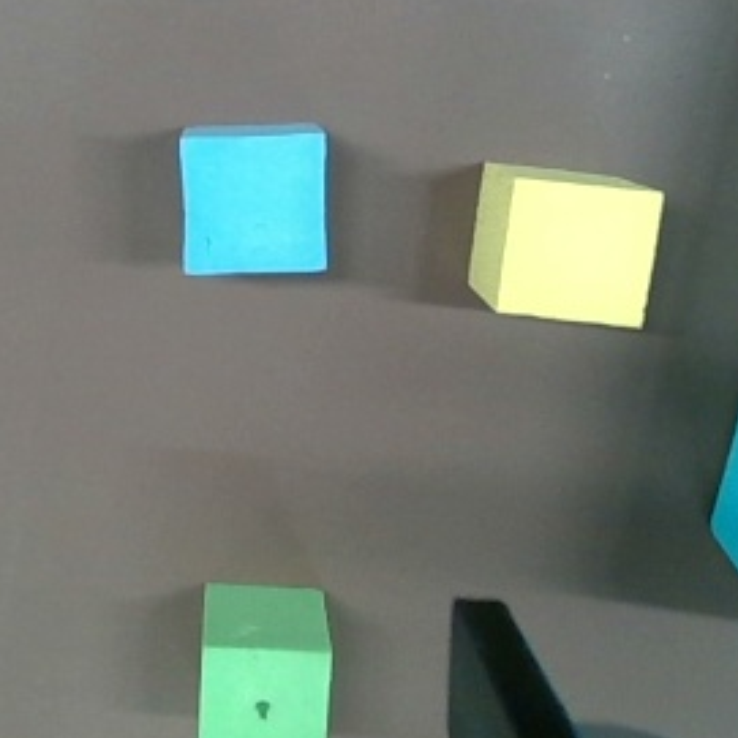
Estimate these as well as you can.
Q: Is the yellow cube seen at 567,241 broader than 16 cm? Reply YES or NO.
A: NO
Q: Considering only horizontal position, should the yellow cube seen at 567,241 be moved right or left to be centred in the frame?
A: left
